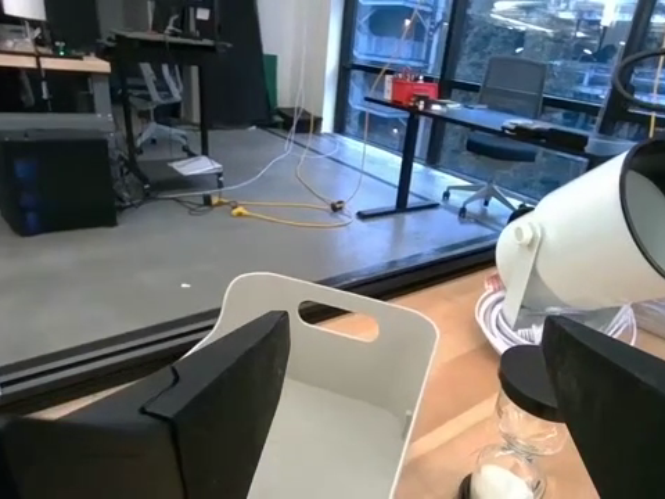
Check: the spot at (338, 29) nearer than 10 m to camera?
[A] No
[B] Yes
B
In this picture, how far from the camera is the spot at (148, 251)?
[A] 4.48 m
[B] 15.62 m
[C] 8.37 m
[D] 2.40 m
D
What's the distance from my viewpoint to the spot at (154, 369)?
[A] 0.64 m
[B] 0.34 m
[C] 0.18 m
B
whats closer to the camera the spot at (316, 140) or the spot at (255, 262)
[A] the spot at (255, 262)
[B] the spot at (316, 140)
A
